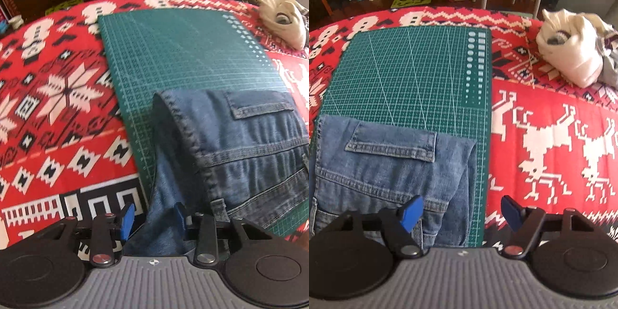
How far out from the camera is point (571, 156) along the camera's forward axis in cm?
24.2

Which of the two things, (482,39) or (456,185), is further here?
(482,39)

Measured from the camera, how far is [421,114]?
24.3cm

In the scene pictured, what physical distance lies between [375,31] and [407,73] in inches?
6.55

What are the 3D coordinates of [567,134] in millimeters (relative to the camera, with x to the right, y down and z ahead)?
(169, -32, 249)

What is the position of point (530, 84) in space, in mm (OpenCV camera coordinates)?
(113, -118, 264)

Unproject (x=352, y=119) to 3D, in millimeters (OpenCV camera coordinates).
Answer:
(-158, -51, 213)

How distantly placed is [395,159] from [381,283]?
6.75 inches

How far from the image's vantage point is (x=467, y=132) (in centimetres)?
24.0

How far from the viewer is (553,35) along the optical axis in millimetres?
227

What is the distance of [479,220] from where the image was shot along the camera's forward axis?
21.7 cm

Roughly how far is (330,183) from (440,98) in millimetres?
198

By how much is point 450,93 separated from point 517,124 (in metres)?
0.109

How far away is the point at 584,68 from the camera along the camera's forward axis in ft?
0.736

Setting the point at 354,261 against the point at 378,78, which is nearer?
the point at 354,261

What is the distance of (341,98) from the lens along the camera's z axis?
242 mm

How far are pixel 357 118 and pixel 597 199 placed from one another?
0.416 meters

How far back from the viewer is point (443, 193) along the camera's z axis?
0.193 metres

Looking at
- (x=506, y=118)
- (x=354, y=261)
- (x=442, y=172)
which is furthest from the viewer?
(x=506, y=118)

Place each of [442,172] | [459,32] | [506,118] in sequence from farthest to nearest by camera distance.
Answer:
[459,32] > [506,118] > [442,172]

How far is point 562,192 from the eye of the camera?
0.757 feet

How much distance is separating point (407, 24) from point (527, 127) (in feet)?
1.054

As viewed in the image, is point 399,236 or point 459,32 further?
point 459,32
